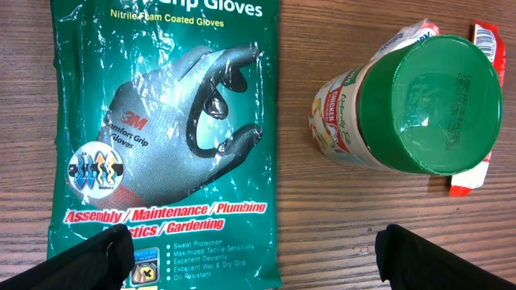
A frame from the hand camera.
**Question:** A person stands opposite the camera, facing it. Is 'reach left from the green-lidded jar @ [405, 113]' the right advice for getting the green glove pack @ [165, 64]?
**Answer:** no

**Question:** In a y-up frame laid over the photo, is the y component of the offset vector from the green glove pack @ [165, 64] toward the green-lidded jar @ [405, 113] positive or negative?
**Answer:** negative

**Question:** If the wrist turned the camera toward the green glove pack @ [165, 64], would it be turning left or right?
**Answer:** left

